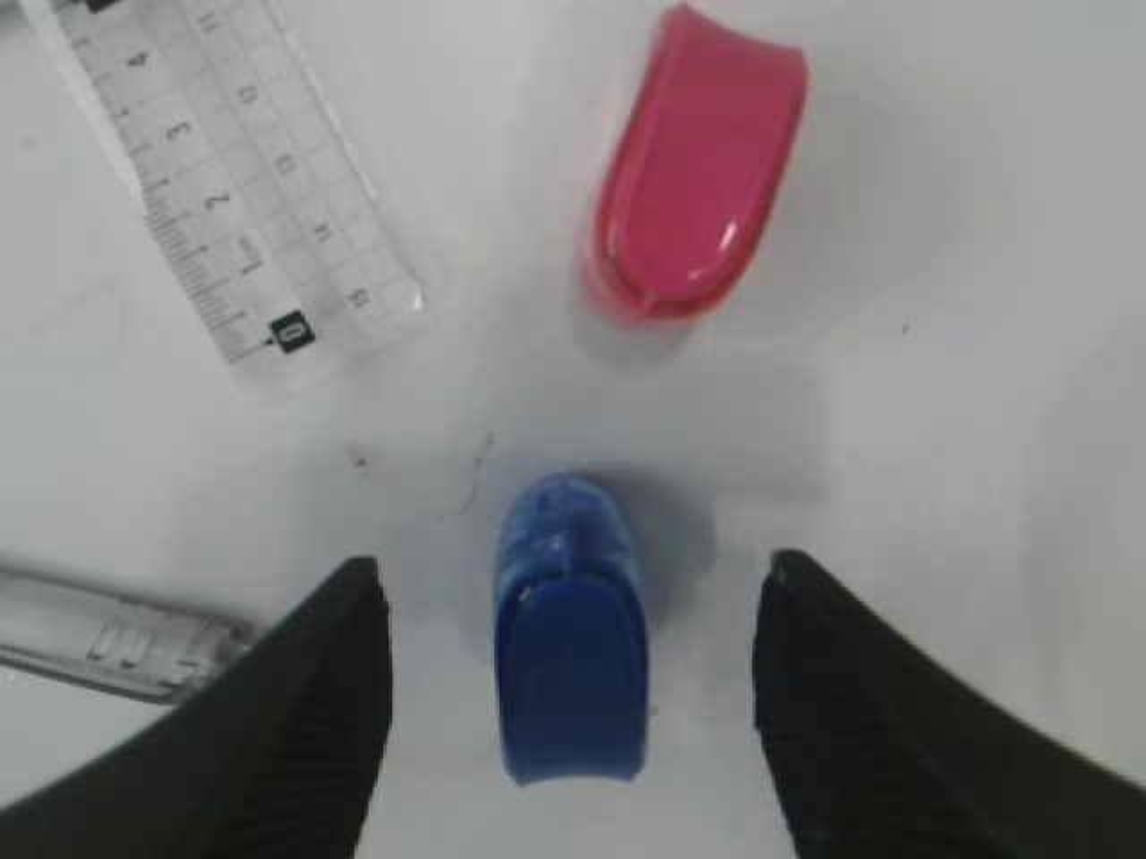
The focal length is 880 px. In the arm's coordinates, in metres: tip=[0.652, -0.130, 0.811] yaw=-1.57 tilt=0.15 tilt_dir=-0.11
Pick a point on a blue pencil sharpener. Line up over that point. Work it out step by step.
Blue pencil sharpener: at (570, 634)
Spot straight below the gripper: (568, 580)
Offset right in the image ≈ 0.000 m
Offset up in the image ≈ 0.000 m
Image right, in the arm's axes = (cos(yaw), sin(yaw)) = (cos(-1.57), sin(-1.57)) = (0.001, -1.000)
Image up, in the arm's axes = (-sin(yaw), cos(yaw)) = (1.000, 0.001)
Move = offset right · image right + offset up · image up = 0.000 · (0.001, -1.000) + 0.000 · (1.000, 0.001) = (0.000, 0.000) m
New position = tip + move = (0.652, -0.130) + (0.000, 0.000) = (0.652, -0.130) m
Length of the move = √(0.000² + 0.000²) = 0.000 m
Lined up before the move (within 0.02 m)? 0.000 < 0.02, so yes
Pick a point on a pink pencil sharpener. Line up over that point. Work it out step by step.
Pink pencil sharpener: at (699, 169)
Spot straight below the gripper: (568, 580)
Offset right in the image ≈ 0.014 m
Offset up in the image ≈ 0.055 m
Image right, in the arm's axes = (cos(yaw), sin(yaw)) = (cos(-1.57), sin(-1.57)) = (0.001, -1.000)
Image up, in the arm's axes = (-sin(yaw), cos(yaw)) = (1.000, 0.001)
Move = offset right · image right + offset up · image up = 0.014 · (0.001, -1.000) + 0.055 · (1.000, 0.001) = (0.055, -0.014) m
New position = tip + move = (0.652, -0.130) + (0.055, -0.014) = (0.707, -0.144) m
Length of the move = √(0.055² + (-0.014)²) = 0.057 m
Lined up before the move (within 0.02 m)? 0.057 ≥ 0.02, so no
